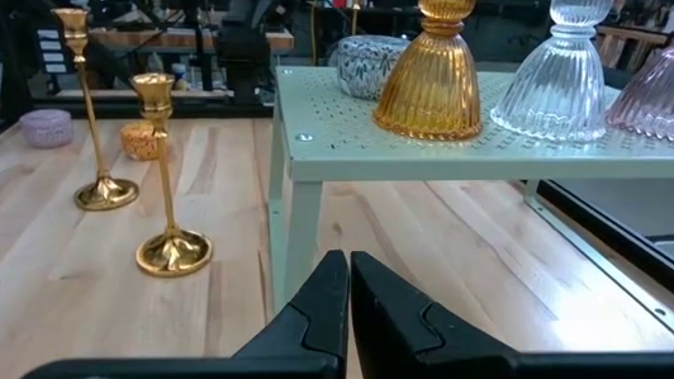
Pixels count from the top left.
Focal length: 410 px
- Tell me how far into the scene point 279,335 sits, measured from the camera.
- 6.3 cm.
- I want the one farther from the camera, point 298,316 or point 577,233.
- Point 577,233.
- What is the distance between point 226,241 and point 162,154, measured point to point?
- 11.2 cm.
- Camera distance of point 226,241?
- 39.3 cm.
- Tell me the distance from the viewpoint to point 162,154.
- 32.0 cm.
